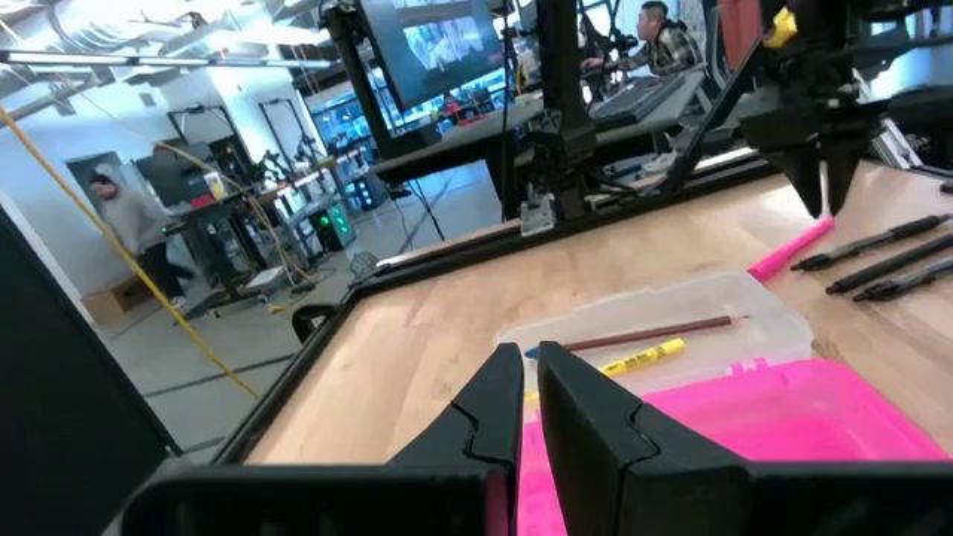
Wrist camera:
Suppose the pink pen at column 772, row 262 gets nudged to the left in the picture; would it end up more centred? -> yes
If every pixel's y were replaced by height minus y, which side would the dark pen at column 891, row 289 land on, left or right? -> right
